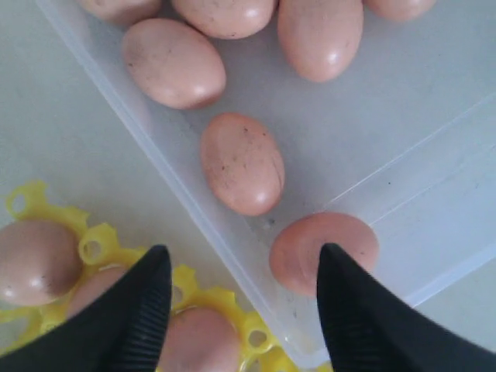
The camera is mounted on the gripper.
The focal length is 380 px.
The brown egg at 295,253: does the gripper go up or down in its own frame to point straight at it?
down
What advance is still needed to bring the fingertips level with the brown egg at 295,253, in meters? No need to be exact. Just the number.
0.07
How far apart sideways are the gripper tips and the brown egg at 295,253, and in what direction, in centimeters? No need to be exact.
right: 3
